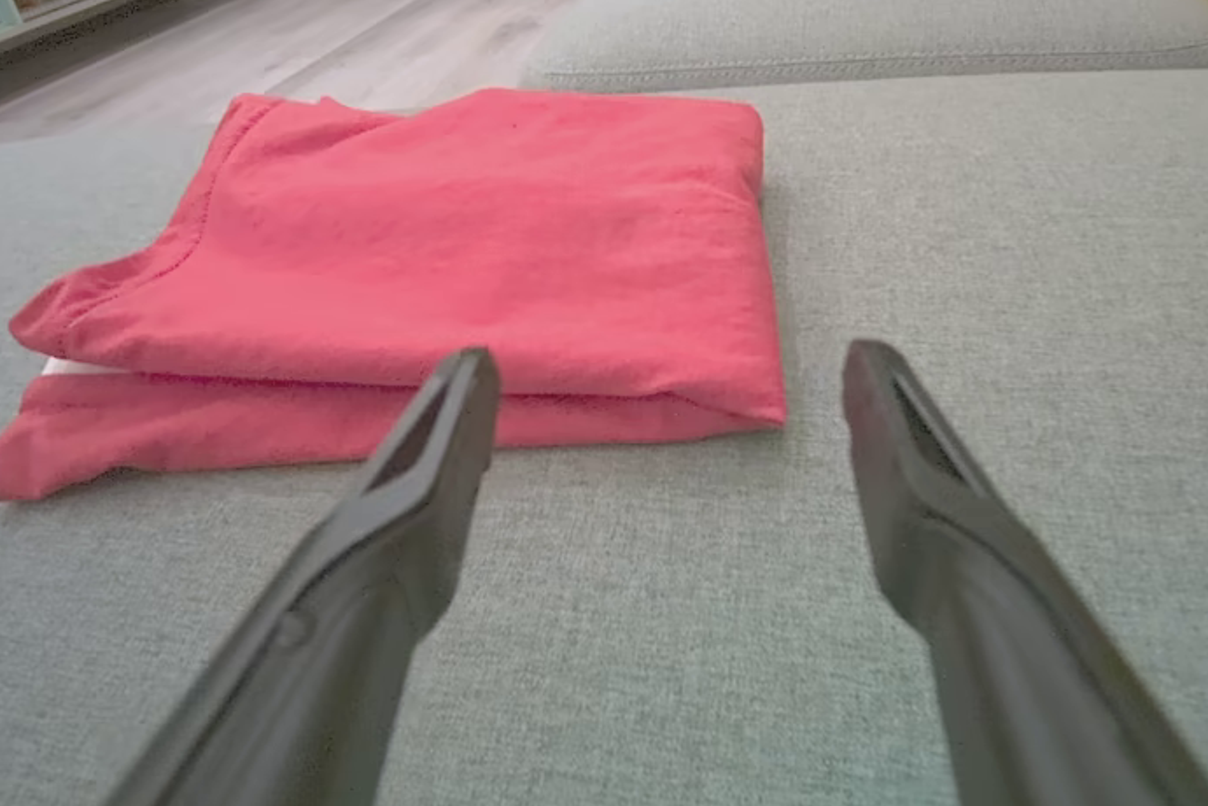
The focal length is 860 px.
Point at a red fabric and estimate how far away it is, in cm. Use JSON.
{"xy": [527, 226], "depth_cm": 25.1}
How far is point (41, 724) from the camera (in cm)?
18.4
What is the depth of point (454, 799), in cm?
16.1
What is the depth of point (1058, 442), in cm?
20.6
